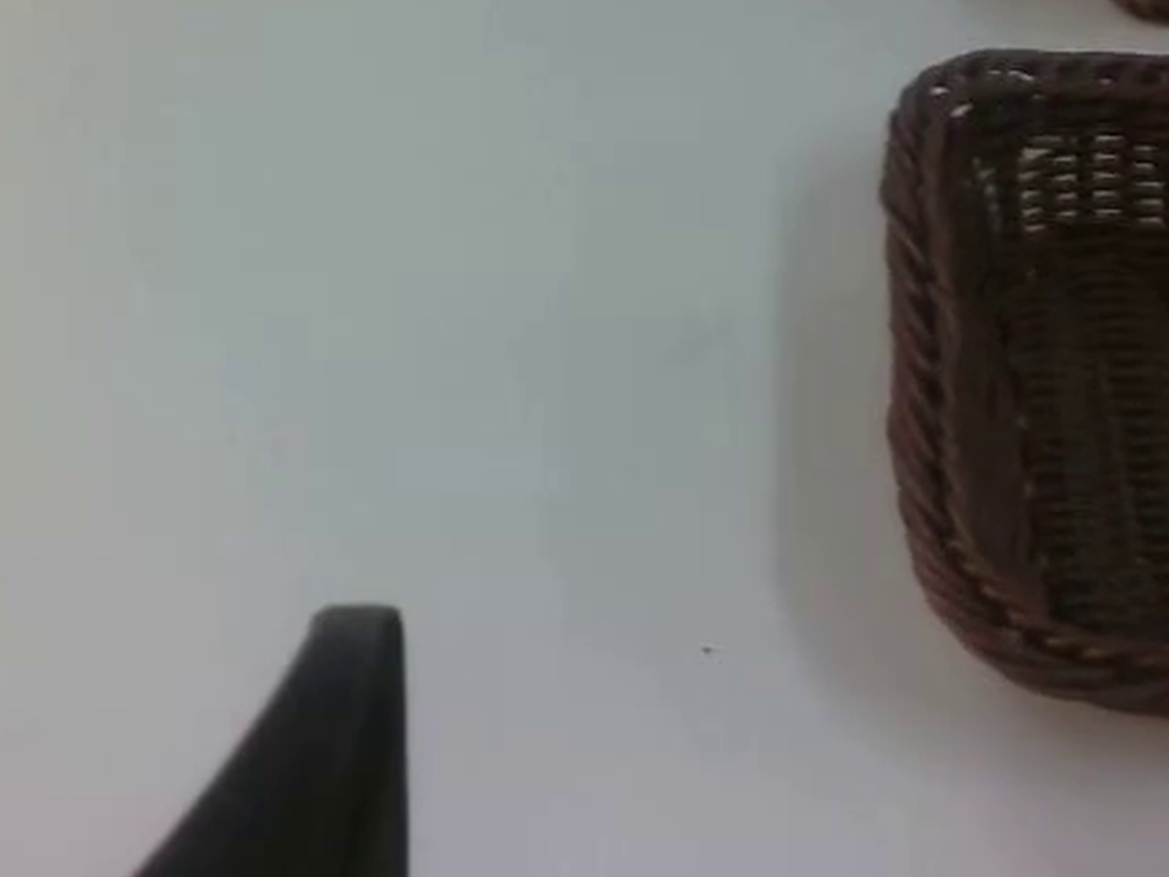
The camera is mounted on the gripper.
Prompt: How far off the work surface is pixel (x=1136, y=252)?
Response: Pixel (x=1136, y=252) is 1.5 centimetres above the work surface.

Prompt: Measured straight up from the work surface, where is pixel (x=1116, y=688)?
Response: Relative to the work surface, the height of pixel (x=1116, y=688) is 5.9 centimetres.

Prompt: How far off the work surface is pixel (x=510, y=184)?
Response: Relative to the work surface, the height of pixel (x=510, y=184) is 0.0 centimetres.

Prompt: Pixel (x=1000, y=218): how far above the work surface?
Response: Relative to the work surface, the height of pixel (x=1000, y=218) is 2.6 centimetres.

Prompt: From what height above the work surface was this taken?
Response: The lens's height over the work surface is 39.3 centimetres.

